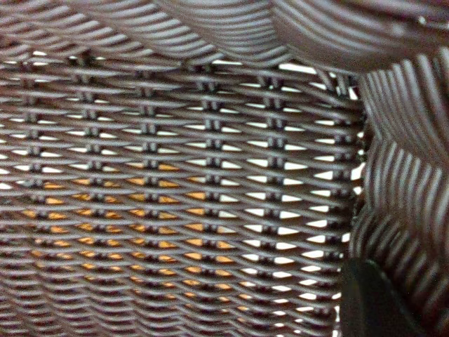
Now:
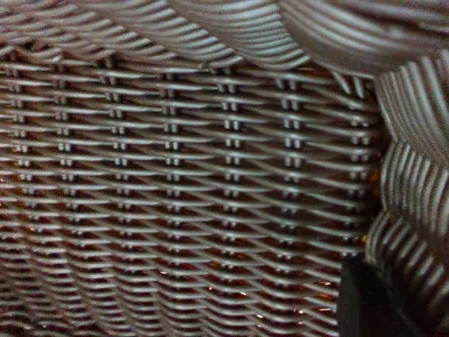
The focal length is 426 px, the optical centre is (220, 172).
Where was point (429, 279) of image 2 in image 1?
on the gripper
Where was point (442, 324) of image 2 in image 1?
on the gripper
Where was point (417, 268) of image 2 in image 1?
on the gripper
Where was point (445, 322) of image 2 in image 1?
on the gripper
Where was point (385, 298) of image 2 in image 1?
on the gripper
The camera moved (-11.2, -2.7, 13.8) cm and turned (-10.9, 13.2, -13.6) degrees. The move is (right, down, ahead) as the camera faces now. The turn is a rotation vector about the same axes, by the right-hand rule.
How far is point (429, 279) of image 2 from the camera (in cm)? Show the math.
Match in image 1: it moves with the camera, so can't triangulate
Depth by eye ≈ 11.0 cm
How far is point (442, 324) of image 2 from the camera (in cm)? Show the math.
Match in image 1: it moves with the camera, so can't triangulate
Depth by eye ≈ 10.6 cm
